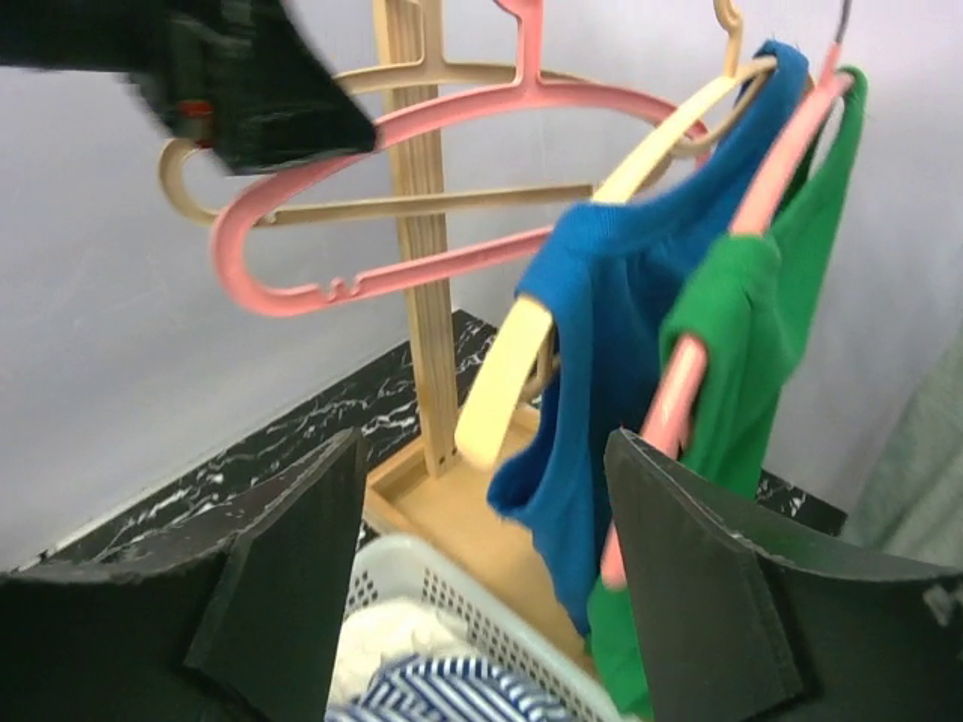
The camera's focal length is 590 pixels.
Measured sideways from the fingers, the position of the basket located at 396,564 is 8.2 centimeters to the left.
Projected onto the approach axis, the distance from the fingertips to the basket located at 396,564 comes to 13.1 centimeters.
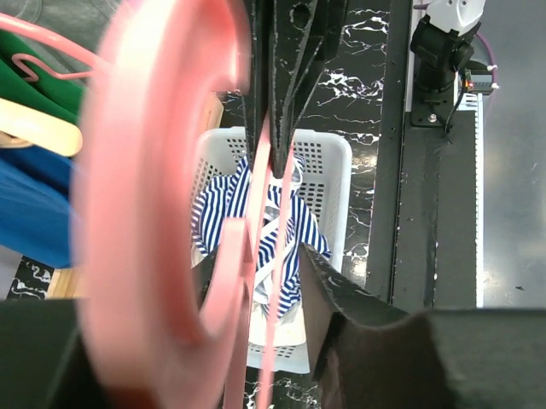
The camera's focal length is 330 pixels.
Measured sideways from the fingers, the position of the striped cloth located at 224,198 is 7.7 centimeters to the left.
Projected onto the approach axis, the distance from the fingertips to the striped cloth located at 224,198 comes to 26.5 centimeters.
